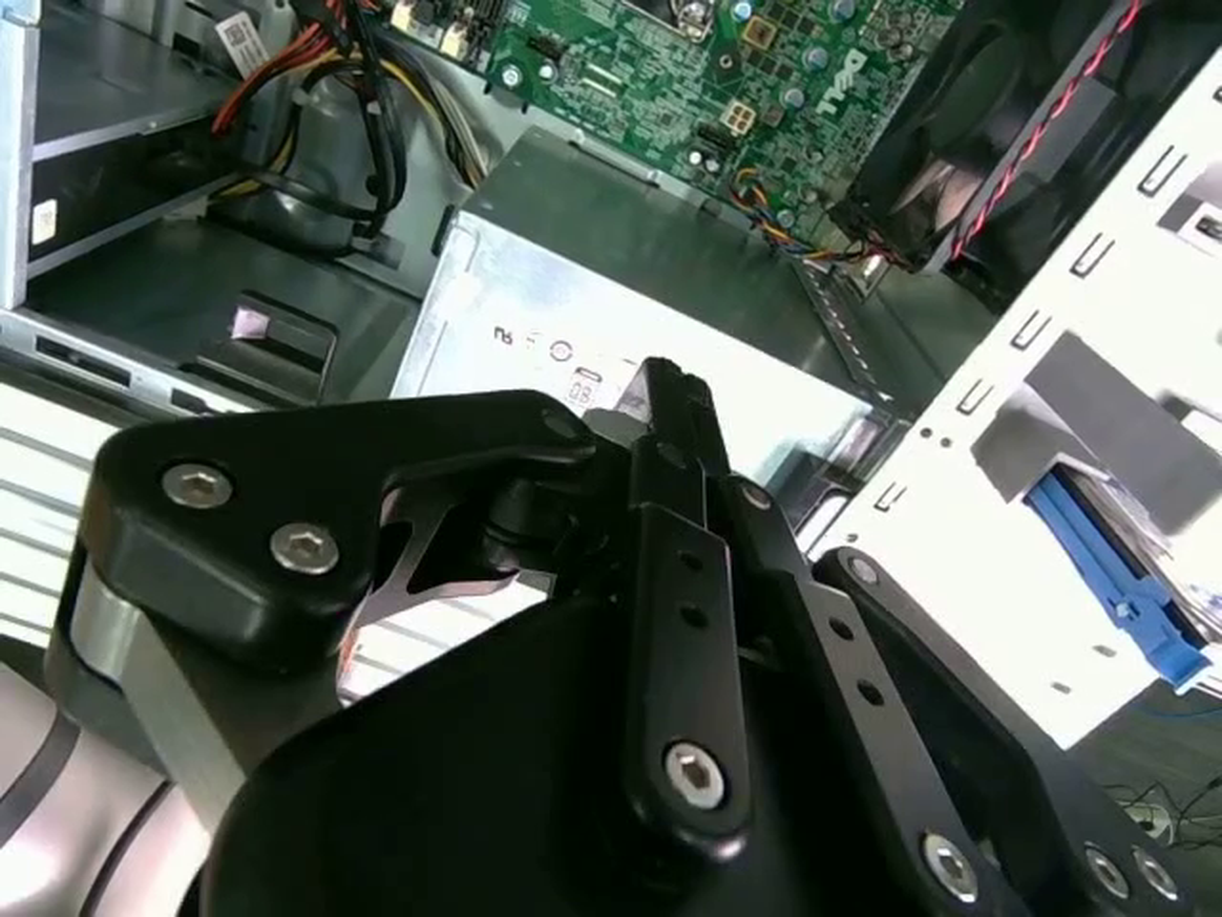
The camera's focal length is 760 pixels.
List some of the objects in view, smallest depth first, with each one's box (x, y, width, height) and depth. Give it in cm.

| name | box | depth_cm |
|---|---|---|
| black cooling fan | [832, 0, 390, 306] | 19.1 |
| black cable bundle | [235, 0, 174, 258] | 28.0 |
| blue plastic drive bracket | [1025, 474, 187, 218] | 29.7 |
| green motherboard | [485, 0, 479, 245] | 30.7 |

